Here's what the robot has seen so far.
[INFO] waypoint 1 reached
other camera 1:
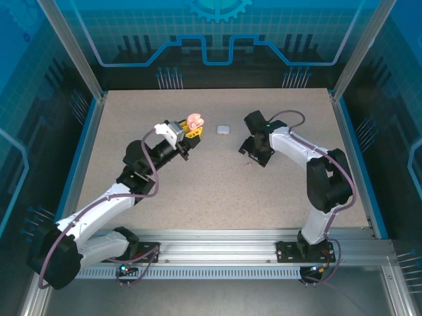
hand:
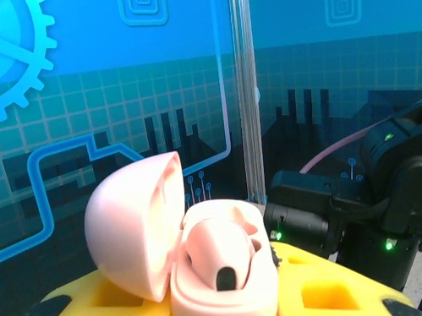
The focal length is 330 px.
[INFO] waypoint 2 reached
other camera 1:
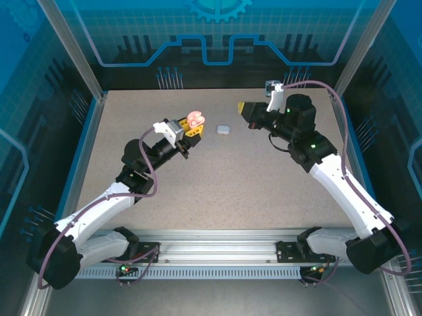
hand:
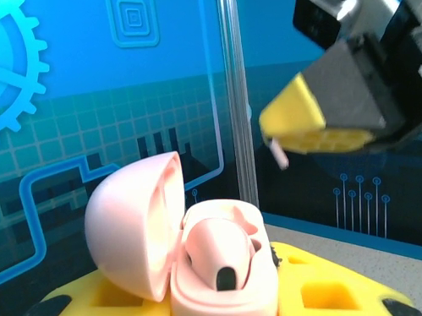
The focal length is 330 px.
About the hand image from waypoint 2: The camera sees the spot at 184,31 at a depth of 75.1 centimeters.
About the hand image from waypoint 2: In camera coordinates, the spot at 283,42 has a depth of 76.9 centimeters.
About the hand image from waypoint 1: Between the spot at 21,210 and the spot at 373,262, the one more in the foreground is the spot at 373,262.
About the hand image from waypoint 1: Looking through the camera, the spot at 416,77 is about 61.3 centimeters away.
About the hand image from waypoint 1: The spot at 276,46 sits 79.4 centimeters from the camera.
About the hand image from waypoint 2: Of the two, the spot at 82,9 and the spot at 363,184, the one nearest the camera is the spot at 82,9.
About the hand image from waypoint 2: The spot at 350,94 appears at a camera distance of 18.1 centimeters.
